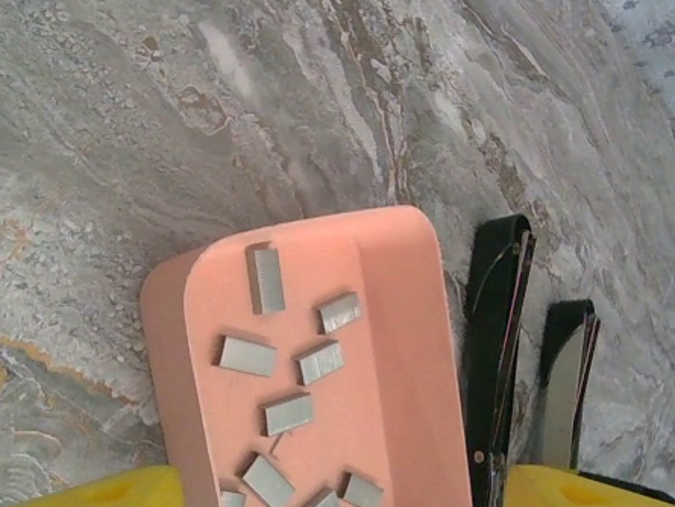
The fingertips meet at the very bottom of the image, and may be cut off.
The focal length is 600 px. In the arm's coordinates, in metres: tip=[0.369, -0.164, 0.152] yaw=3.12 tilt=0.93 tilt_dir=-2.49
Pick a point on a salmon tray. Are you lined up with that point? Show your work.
Salmon tray: at (426, 366)
Going straight down, the gripper lands at: (35, 409)
Error right in the image ≈ 0.163 m
Error up in the image ≈ 0.008 m
Image right, in the arm's axes = (cos(yaw), sin(yaw)) = (cos(3.12), sin(3.12)) = (-1.000, 0.022)
Image up, in the arm's axes = (-sin(yaw), cos(yaw)) = (-0.022, -1.000)
Move = error right × image right + error up × image up = 0.163 × (-1.000, 0.022) + 0.008 × (-0.022, -1.000) = (-0.163, -0.004) m
New position = tip + move = (0.369, -0.164) + (-0.163, -0.004) = (0.206, -0.168) m
Distance to move = √((-0.163)² + (-0.004)²) = 0.163 m
Lined up (within 0.02 m)? 0.163 ≥ 0.02, so no
